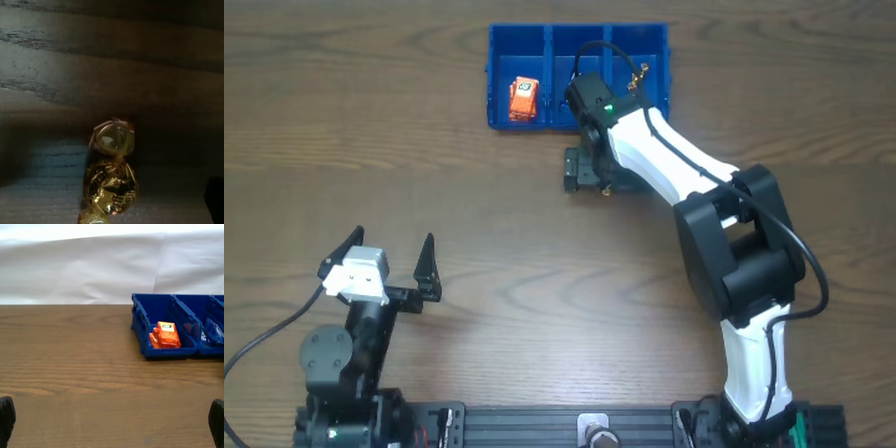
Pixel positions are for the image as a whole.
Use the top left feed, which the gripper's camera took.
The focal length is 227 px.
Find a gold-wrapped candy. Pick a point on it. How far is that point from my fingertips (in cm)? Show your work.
Where the fingertips would meet: pixel (103, 176), depth ≈ 9.9 cm
Gold-wrapped candy: pixel (110, 174), depth ≈ 8.7 cm
Ahead = object depth - fingertip depth = 8.7 - 9.9 = -1.2 cm
Right of the fingertips ≈ 0.3 cm
Down from the fingertips ≈ -0.5 cm
Total distance = √(ahead² + right² + down²) = √((-1.2)² + 0.3² + (-0.5)²) = 1.3 cm
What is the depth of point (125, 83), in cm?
8.7
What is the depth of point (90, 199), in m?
0.089
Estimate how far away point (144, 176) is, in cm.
10.0
